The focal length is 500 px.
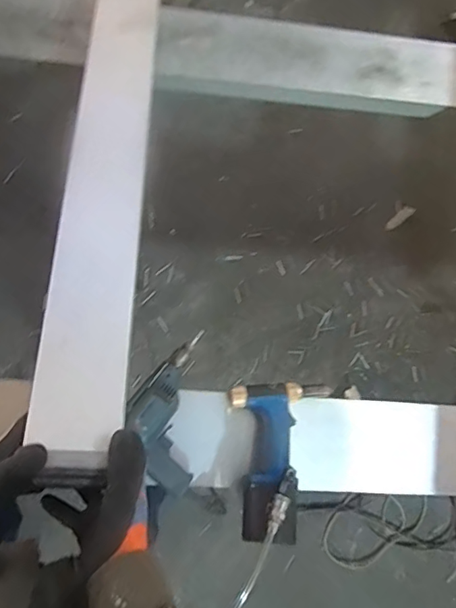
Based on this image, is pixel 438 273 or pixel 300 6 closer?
pixel 438 273

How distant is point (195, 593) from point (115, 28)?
4.296 feet

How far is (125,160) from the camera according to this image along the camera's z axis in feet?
2.133

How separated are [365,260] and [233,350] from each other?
1.638ft

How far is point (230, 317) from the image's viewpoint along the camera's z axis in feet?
4.764

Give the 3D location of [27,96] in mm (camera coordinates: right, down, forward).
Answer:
(-573, -594, 1377)

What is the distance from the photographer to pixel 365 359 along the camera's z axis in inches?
59.62

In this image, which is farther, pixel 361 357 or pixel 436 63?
pixel 361 357

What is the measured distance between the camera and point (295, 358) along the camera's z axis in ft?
4.813

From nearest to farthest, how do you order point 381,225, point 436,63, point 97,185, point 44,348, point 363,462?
point 44,348, point 97,185, point 363,462, point 436,63, point 381,225

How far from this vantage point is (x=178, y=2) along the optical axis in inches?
39.61

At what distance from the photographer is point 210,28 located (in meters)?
0.949

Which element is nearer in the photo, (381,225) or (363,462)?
(363,462)

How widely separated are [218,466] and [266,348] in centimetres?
68.5

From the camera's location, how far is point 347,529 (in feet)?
4.636

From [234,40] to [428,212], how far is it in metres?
0.878

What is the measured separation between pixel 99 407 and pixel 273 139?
1254 mm

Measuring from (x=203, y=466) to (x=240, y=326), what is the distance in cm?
68.8

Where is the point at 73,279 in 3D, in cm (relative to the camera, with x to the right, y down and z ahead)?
(-18.5, -2.9, 58.4)

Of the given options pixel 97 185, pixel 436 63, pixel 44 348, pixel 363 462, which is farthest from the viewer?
pixel 436 63

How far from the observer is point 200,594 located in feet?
4.333

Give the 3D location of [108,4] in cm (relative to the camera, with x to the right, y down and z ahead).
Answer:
(-18.9, -47.3, 75.8)

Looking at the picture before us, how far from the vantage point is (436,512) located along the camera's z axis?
57.13 inches
